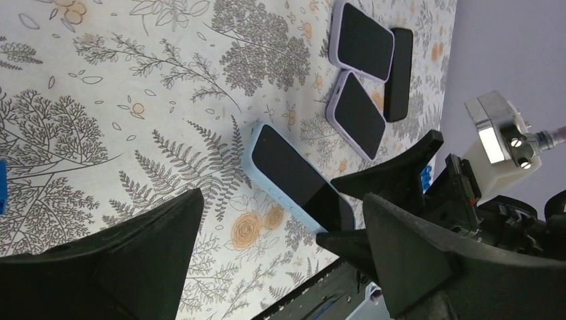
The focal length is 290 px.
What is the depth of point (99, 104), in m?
0.184
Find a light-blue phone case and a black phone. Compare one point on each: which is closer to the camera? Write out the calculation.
Light-blue phone case: at (256, 176), depth ≈ 23.0 cm
Black phone: at (398, 85), depth ≈ 47.9 cm
Compare the depths: 23.0 < 47.9
Closer: light-blue phone case
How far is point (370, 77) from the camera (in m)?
0.410
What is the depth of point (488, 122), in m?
0.192
